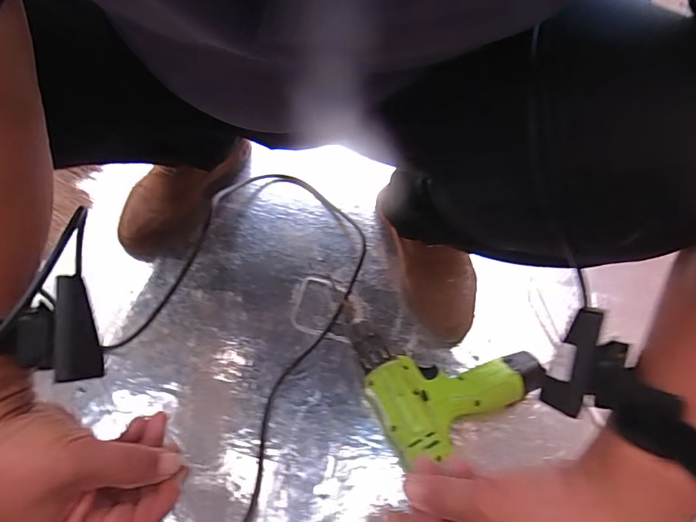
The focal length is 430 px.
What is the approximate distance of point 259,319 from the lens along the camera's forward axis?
563mm

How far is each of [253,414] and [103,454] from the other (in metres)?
0.24

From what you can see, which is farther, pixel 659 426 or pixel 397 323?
pixel 397 323

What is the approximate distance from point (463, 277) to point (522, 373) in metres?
0.14

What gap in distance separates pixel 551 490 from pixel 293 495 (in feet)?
0.95

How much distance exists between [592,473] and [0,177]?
0.40 metres

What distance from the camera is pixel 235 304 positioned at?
1.880 feet

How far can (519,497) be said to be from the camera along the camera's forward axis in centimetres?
25.5

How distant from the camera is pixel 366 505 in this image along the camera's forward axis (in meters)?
0.45

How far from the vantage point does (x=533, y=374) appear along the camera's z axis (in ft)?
1.61

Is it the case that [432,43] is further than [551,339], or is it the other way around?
[551,339]

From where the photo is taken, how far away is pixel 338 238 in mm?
635

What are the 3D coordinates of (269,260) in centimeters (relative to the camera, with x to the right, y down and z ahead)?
(-11.1, -0.1, 61.3)

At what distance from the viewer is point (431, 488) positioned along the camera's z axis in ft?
0.94

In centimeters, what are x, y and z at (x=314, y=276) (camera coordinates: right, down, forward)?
(-4.7, 2.1, 59.8)

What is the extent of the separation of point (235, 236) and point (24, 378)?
383 millimetres

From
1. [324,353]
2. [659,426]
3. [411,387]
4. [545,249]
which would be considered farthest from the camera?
[324,353]

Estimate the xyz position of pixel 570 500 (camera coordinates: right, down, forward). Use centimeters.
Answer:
(12.6, 13.6, 24.5)

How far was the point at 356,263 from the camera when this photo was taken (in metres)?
0.62

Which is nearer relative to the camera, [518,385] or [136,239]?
[518,385]

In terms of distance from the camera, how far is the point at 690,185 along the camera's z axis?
0.751 ft

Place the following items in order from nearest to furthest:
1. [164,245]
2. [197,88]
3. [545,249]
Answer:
[545,249], [197,88], [164,245]

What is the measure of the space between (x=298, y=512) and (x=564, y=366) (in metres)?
0.32
